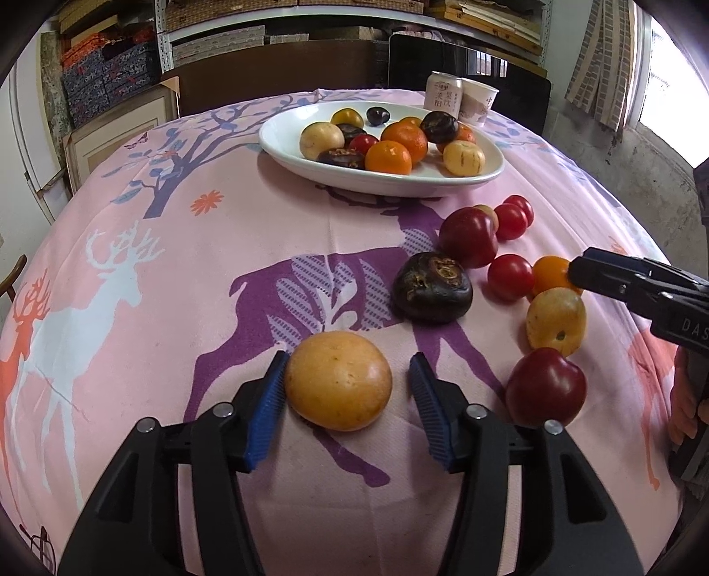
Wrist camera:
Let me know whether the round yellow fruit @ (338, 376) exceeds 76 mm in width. no
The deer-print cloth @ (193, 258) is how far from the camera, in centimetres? roughly 16.6 cm
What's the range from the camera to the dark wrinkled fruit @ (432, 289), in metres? roughly 0.131 m
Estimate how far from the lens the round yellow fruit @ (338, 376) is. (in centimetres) roughly 9.5 cm
